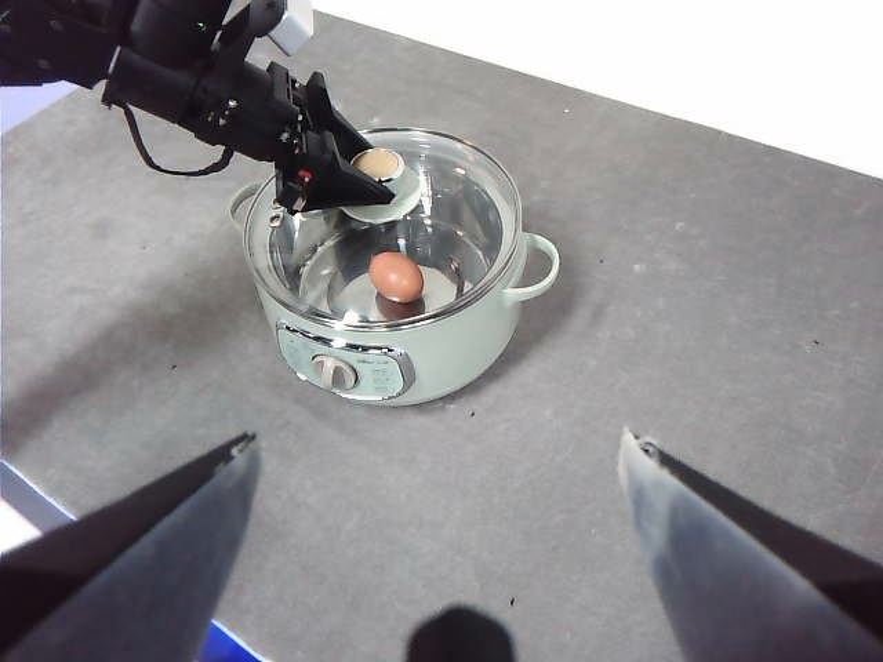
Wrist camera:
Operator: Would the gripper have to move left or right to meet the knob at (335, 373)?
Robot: For the knob at (335, 373), it's left.
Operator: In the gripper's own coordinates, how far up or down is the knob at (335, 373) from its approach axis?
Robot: You'd move 14.2 centimeters down.
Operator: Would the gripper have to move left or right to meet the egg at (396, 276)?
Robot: For the egg at (396, 276), it's left.
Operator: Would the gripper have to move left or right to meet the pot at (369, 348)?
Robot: For the pot at (369, 348), it's left.
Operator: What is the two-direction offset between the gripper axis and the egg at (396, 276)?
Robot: Go 4.9 centimeters left and 8.6 centimeters down.
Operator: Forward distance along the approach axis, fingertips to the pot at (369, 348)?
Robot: Approx. 33.3 centimeters.
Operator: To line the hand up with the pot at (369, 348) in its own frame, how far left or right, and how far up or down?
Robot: Move the gripper 6.4 centimeters left and 11.8 centimeters down.
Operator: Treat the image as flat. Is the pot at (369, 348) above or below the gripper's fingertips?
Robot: In the image, the pot at (369, 348) is above the gripper's fingertips.
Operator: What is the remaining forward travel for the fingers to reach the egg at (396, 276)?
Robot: Around 42.6 centimeters forward.
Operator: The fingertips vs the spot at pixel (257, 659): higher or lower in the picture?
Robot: The fingertips are higher in the picture.
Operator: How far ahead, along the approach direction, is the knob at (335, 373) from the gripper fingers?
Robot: 33.9 centimeters forward.
